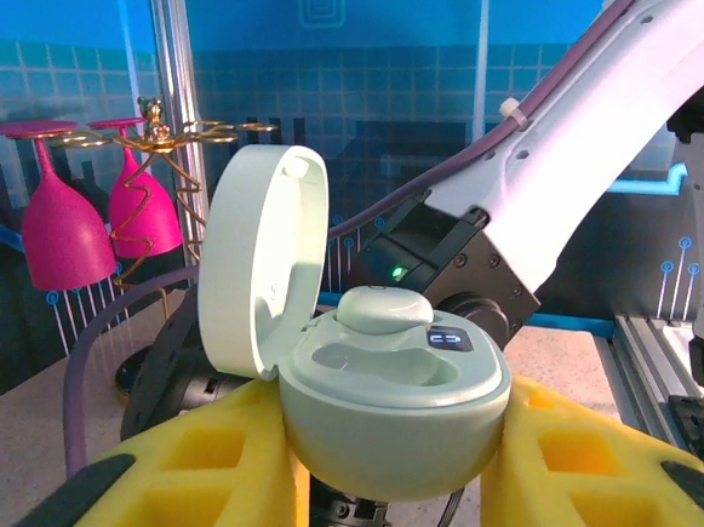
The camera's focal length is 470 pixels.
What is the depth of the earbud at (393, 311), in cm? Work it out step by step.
Physical size ~ 1.9 cm
Edge pixels: (337, 309), (433, 313)
Size in the image = sqrt((433 - 337)**2 + (313 - 309)**2) = 96 px
Distance from the camera = focal length * physical size / size in the image = 470 * 1.9 / 96 = 9.3 cm
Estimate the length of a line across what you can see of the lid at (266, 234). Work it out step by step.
Physical size ~ 3.7 cm
Edge pixels: (241, 374), (283, 145)
Size in the image = sqrt((283 - 241)**2 + (374 - 145)**2) = 233 px
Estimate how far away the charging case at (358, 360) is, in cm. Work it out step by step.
Physical size ~ 5.6 cm
Edge pixels: (212, 204), (470, 480)
Size in the image = sqrt((470 - 212)**2 + (480 - 204)**2) = 378 px
Distance from the camera = focal length * physical size / size in the image = 470 * 5.6 / 378 = 7.0 cm
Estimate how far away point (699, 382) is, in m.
0.418
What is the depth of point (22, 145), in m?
0.563
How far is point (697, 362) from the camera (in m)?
0.417
